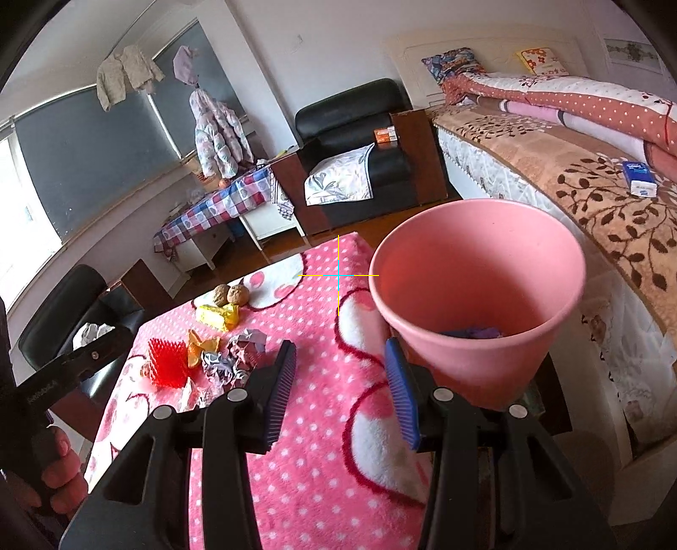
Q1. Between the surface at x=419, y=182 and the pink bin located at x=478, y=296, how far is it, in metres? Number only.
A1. 1.14

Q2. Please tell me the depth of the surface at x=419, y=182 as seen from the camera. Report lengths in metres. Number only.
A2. 1.32

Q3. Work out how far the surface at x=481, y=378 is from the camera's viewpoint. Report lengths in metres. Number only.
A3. 0.19

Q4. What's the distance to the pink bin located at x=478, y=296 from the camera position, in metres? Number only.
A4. 0.35

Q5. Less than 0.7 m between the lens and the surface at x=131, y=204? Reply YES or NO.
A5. NO.

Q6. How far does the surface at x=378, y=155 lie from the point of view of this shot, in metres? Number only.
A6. 1.30

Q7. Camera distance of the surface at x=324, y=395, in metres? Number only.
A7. 0.21

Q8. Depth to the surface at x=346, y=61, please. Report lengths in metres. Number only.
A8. 1.45

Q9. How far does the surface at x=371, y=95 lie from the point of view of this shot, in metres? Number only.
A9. 1.48

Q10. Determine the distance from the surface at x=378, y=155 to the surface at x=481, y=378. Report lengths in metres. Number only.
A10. 1.35

